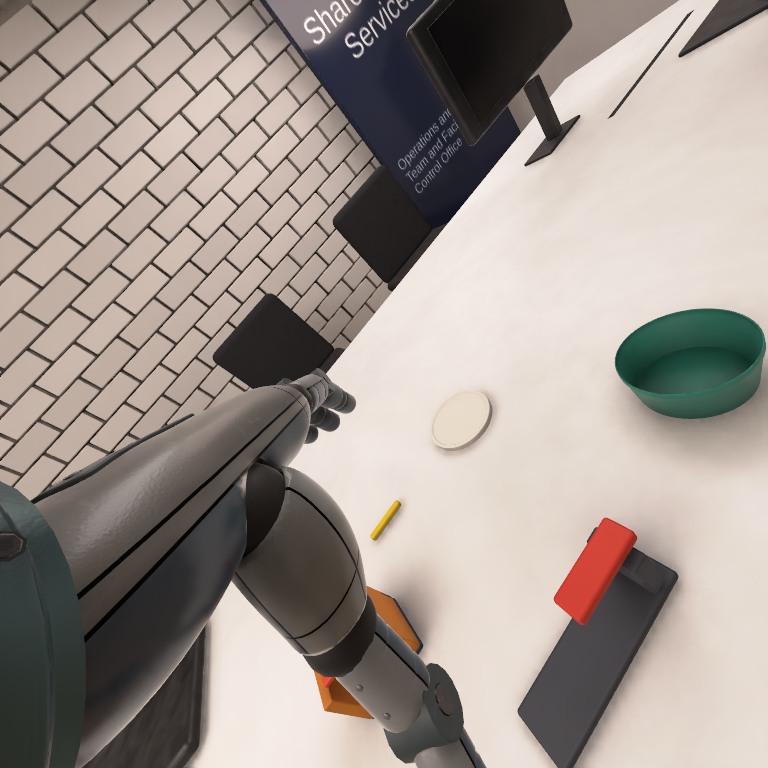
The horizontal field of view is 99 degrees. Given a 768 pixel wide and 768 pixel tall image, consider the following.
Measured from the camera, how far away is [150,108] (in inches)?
70.32

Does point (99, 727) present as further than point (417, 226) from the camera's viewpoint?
No

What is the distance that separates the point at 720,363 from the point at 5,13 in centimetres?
298.3

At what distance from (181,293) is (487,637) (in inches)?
90.85

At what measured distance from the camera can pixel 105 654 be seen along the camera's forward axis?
4.3 centimetres

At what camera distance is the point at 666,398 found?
0.303 metres

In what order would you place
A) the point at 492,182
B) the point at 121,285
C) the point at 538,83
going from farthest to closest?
the point at 121,285, the point at 492,182, the point at 538,83

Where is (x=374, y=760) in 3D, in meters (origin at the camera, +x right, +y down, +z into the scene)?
(-0.010, 0.379, 0.326)

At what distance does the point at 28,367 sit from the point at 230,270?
118.8cm

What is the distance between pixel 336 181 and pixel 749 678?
8.823 ft

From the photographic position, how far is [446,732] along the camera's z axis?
0.279 ft

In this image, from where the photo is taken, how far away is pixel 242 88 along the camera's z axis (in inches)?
76.79

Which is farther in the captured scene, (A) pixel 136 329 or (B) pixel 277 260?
(B) pixel 277 260

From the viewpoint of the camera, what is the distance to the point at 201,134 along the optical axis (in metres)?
1.905

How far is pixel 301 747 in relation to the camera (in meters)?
0.385

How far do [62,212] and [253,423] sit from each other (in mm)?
2495

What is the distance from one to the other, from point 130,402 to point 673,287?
250.5 centimetres

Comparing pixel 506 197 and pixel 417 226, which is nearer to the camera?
pixel 506 197

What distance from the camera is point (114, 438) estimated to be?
78.44 inches

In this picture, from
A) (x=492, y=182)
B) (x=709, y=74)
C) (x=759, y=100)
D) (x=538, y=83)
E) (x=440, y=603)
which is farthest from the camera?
(x=492, y=182)

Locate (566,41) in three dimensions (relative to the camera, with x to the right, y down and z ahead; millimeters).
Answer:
(1281, -2404, 2277)

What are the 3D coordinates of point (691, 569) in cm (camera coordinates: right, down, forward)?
(24.5, 14.8, 25.8)

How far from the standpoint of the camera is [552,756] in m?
0.241
